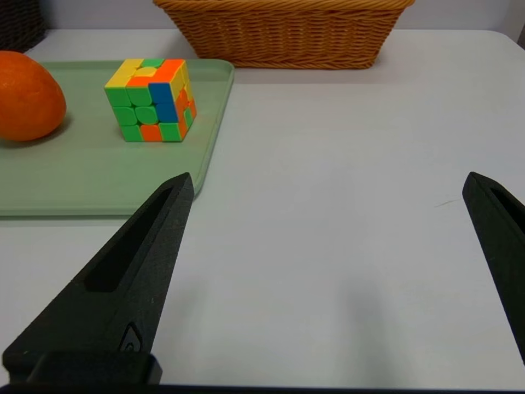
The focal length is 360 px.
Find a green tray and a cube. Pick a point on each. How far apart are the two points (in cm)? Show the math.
Green tray: pixel (81, 173), depth ≈ 29.5 cm
Cube: pixel (149, 85), depth ≈ 29.0 cm
Gap in the image plane ≈ 9.3 cm
Depth gap = 29.5 - 29.0 = 0.5 cm
Straight-line distance = √(gap in the image plane² + depth gap²) = √(9.3² + 0.5²) = 9.3 cm
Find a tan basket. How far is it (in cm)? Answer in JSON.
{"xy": [256, 33], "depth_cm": 41.2}
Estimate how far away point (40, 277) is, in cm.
22.2
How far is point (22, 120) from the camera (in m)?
0.30
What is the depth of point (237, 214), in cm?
26.2
